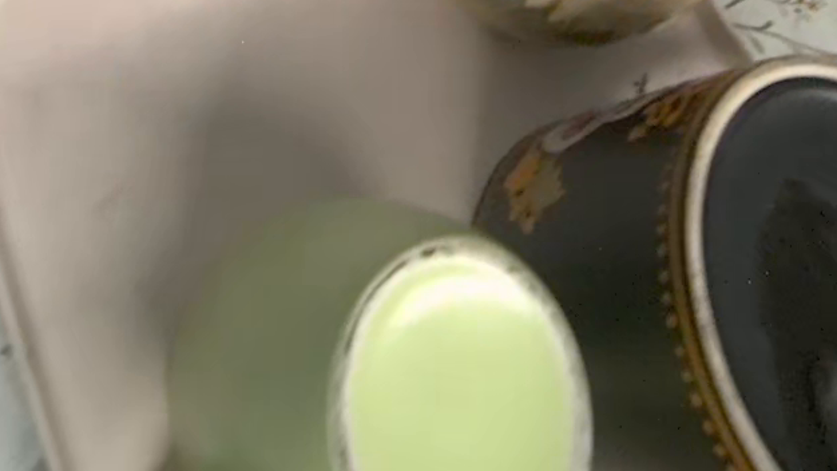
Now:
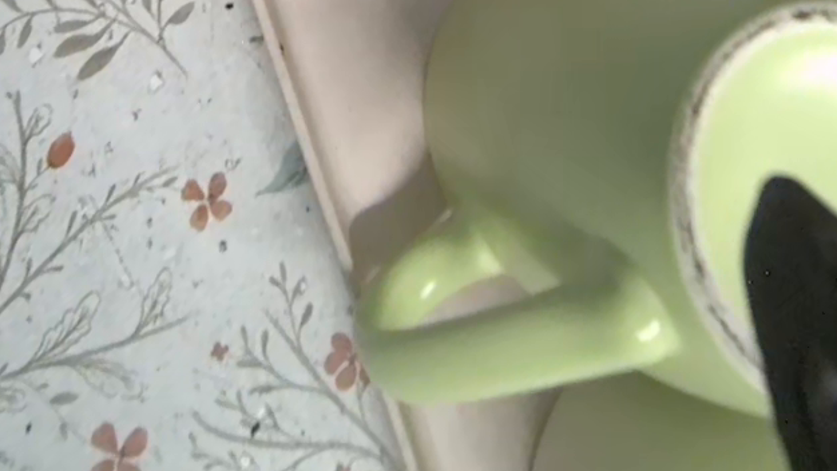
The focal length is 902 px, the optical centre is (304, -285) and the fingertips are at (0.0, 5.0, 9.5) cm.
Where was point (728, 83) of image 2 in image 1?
[371, 320]
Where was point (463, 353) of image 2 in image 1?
out of view
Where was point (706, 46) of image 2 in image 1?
[356, 290]
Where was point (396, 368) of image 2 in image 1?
out of view
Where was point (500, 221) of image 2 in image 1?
out of view
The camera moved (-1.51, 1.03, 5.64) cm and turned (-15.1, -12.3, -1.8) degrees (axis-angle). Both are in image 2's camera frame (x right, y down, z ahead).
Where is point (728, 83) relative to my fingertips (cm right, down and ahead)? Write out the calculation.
In image 1: (371, 320)
Lens distortion: small
Corrected for the turn = (371, 320) rotated by (15.1, 12.3, 1.8) degrees = (537, 39)
Parallax in x = 537 − 728 = -191 px
Pixels from centre = 537 − 304 = 233 px
Depth = (focal length × move right − pixels from centre × move ahead) / parallax = (902 × (-1.51) − 233 × 5.64) / (-191) = (-1362.02 − 1314.12) / (-191) = -2676.14 / (-191) = 14.0 cm
Right of the camera ≈ 6.6 cm
Down from the camera ≈ 5.4 cm
From the fingertips = (right, down, depth) − fingertips = (6.6, 5.4, 14.0) − (0.0, 5.0, 9.5) = (6.6, 0.4, 4.5) cm
Between the fingers? no
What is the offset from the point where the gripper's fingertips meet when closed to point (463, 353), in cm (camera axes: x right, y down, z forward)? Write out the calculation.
In image 1: out of view, so can't triangulate
Depth ≈ 16.6 cm
Right of the camera ≈ 2.9 cm
Down from the camera ≈ 11.0 cm
From the fingertips = (right, down, depth) − fingertips = (2.9, 11.0, 16.6) − (0.0, 5.0, 9.5) = (2.9, 6.0, 7.1) cm
Between the fingers? no
